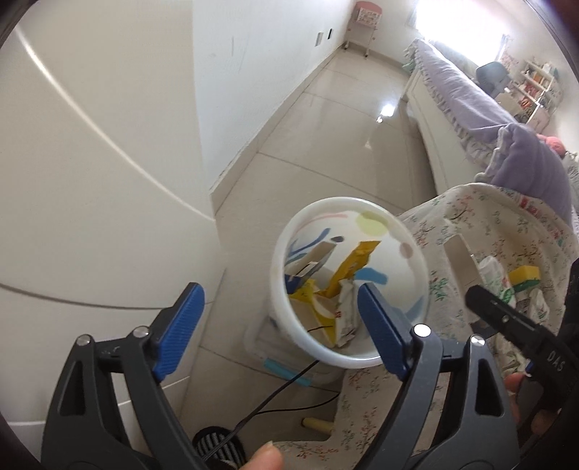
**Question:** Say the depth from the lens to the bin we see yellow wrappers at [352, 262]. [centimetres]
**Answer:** It's about 27.5 centimetres away.

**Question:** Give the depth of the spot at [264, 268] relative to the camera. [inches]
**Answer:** Looks like 20.5 inches.

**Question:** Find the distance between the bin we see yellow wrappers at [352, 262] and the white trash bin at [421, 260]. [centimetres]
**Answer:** The distance is about 9.1 centimetres.

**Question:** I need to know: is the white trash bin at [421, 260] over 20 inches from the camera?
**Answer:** No

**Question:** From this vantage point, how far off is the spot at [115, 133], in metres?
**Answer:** 0.088 metres or so.

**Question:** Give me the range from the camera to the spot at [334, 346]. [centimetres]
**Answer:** Depth: 27.3 centimetres.

